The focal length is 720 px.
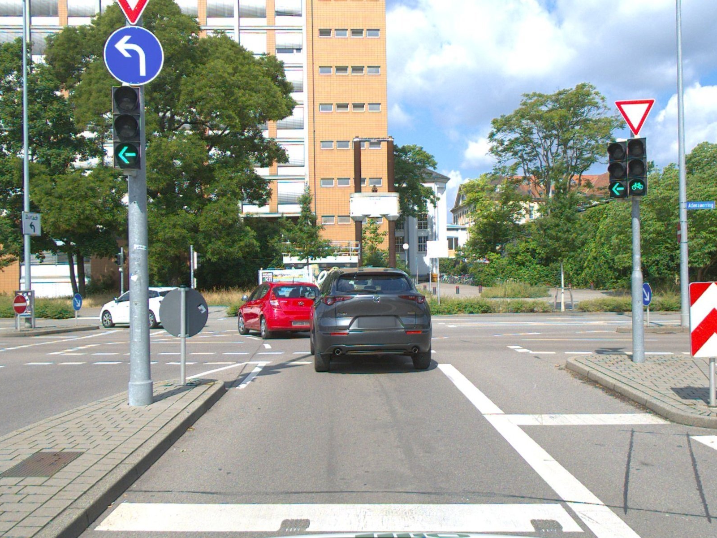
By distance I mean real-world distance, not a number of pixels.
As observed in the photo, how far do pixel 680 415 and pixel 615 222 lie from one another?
116 feet

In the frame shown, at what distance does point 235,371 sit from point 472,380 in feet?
12.1

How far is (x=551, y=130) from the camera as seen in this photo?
61.4 metres

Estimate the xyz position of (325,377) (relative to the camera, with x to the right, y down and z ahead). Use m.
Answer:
(-0.48, 1.49, 10.42)

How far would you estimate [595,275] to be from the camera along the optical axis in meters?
52.1

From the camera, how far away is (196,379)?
10.3 m

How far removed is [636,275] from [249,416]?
4495 centimetres

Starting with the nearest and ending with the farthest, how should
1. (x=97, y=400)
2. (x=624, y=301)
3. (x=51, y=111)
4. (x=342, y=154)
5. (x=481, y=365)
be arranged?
(x=97, y=400) < (x=481, y=365) < (x=624, y=301) < (x=51, y=111) < (x=342, y=154)

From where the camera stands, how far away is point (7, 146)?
5000 centimetres

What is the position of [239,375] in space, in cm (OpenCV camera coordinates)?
(-177, 152, 1083)

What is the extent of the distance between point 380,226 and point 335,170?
1430cm

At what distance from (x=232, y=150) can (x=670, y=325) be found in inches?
1705

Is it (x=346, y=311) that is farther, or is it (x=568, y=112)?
(x=568, y=112)

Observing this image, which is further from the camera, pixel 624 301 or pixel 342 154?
pixel 342 154

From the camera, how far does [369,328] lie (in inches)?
403

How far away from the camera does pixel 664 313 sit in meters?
7.70

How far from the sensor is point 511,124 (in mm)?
65043

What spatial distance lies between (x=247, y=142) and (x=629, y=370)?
4739 centimetres

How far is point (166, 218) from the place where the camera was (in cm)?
4478

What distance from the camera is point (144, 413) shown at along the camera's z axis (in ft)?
23.7

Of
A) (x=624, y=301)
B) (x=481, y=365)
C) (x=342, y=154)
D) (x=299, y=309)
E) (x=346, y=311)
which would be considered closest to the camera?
(x=346, y=311)

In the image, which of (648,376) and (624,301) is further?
(624,301)

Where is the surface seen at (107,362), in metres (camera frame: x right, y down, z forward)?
(-4.50, 1.60, 13.11)
